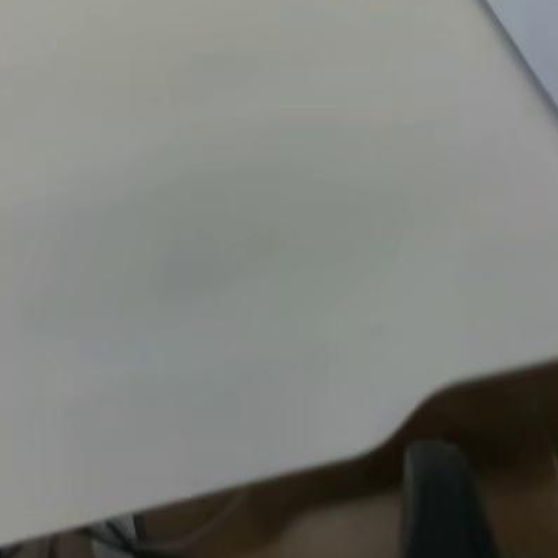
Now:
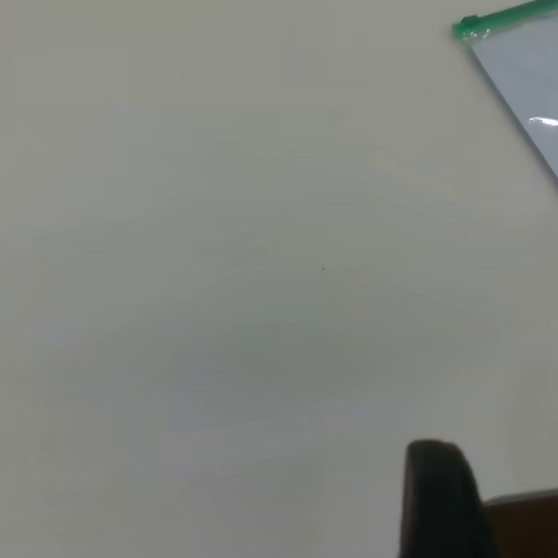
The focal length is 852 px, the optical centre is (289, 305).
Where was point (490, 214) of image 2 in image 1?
[434, 75]
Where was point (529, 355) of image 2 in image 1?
[479, 227]
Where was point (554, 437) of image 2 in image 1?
[506, 310]
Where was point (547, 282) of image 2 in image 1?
[496, 147]
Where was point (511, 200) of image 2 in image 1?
[456, 57]
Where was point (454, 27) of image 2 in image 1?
out of view
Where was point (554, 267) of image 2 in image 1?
[503, 130]
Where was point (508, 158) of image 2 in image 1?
[452, 9]
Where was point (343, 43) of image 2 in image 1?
out of view
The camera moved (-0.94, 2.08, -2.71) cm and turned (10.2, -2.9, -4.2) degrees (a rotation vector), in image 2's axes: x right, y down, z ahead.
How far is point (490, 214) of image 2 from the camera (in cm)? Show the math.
Same point in image 1: (434, 75)
Lens distortion: small
Without the rotation = (434, 75) rotated by (-10.2, 2.9, 4.2) degrees = (484, 243)
Shift in y = 243 - 214 = 29 px
Pixels from centre = 243 - 305 = -62 px
Depth = (focal length * move down - pixels from centre * move ahead) / shift = (852 * 2.08 - (-62) * (-2.71)) / 29 = (1772.16 - 168.02) / 29 = 1604.14 / 29 = 55.3 cm
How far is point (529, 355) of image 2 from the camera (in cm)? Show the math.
Same point in image 1: (479, 227)
Lens distortion: small
Without the rotation = (479, 227) rotated by (-10.2, 2.9, 4.2) degrees = (525, 395)
Shift in y = 395 - 355 = 40 px
Pixels from centre = 395 - 305 = 90 px
Depth = (focal length * move down - pixels from centre * move ahead) / shift = (852 * 2.08 - 90 * (-2.71)) / 40 = (1772.16 - (-243.9)) / 40 = 2016.06 / 40 = 50.4 cm
